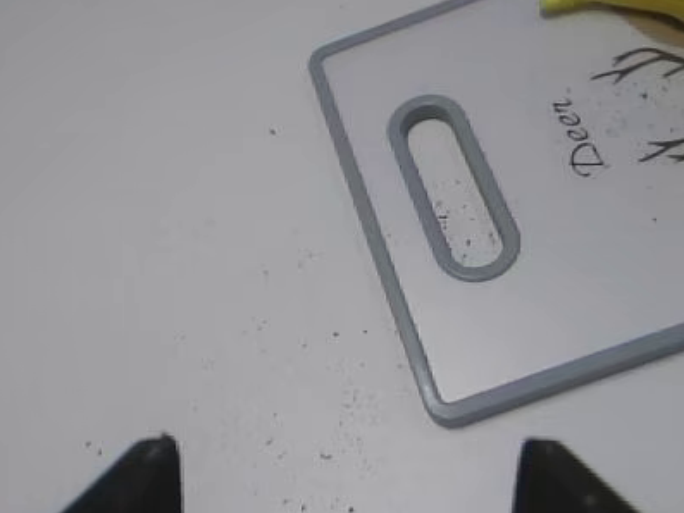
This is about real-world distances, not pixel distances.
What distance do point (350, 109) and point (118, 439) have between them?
0.20m

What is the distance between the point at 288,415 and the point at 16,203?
0.679 feet

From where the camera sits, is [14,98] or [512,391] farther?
[14,98]

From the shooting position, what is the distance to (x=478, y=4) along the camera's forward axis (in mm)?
460

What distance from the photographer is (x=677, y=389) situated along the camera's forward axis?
353 mm

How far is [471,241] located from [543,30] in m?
0.13

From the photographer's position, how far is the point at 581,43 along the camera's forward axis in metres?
0.43

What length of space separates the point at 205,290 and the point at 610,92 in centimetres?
22.1

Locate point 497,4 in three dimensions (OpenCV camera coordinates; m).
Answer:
(0.083, -0.134, 0.457)

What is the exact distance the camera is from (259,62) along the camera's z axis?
48.2 cm

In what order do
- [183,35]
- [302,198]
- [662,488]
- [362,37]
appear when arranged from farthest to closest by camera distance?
[183,35]
[362,37]
[302,198]
[662,488]

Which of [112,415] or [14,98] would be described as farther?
[14,98]

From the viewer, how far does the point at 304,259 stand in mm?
417

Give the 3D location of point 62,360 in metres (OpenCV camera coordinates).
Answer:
(-0.139, 0.052, 0.418)

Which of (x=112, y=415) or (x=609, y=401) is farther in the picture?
(x=112, y=415)

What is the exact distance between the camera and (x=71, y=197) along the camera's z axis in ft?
1.52

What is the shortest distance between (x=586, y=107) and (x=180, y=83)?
22.5cm

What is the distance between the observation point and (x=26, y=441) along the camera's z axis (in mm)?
402

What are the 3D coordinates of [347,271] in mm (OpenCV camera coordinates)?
(2, 7, 409)

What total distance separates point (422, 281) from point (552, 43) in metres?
0.15

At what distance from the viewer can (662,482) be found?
0.34 metres

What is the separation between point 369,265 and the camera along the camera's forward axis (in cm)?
40.8

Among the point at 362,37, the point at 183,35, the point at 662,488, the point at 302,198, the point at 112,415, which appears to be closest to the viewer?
the point at 662,488
